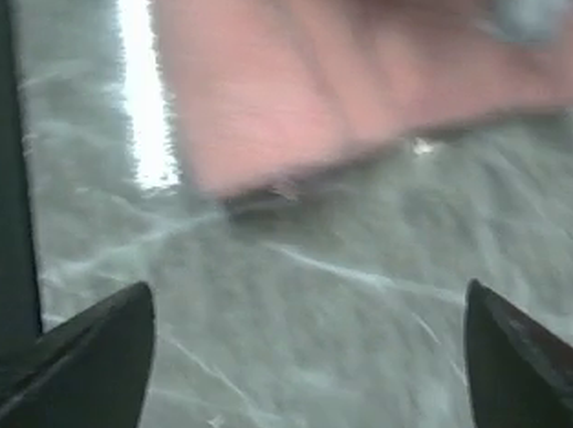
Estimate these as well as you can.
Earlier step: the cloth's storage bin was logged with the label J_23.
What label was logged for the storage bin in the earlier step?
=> The storage bin was logged with the label J_23.
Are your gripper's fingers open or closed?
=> Your gripper's fingers are open, with a wide gap between them.
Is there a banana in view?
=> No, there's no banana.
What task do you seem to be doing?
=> Possibly handling or folding a cloth.
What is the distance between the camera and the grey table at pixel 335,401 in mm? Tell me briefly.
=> Maybe 324 millimeters.
